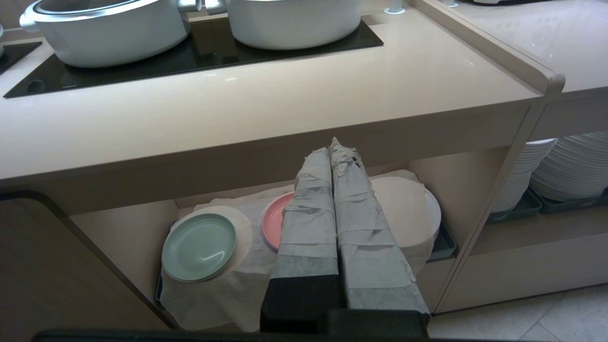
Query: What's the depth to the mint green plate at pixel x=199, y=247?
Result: Close to 78.3cm.
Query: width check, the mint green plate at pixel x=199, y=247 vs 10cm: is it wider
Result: Yes
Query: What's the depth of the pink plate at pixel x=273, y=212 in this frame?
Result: About 84.2cm from the camera.
